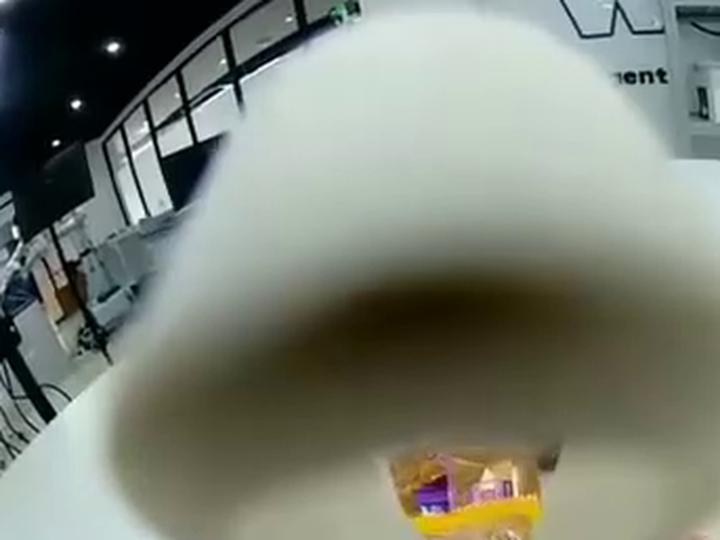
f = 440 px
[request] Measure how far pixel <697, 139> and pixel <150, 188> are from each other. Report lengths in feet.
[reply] approx 18.7 feet
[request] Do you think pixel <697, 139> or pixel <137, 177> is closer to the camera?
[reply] Pixel <697, 139> is closer to the camera.
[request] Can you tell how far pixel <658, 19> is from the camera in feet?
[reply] It's 5.3 feet away.
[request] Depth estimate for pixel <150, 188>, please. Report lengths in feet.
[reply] About 17.4 feet from the camera.
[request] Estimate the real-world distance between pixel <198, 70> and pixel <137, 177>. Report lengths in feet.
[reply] Estimated: 6.3 feet.
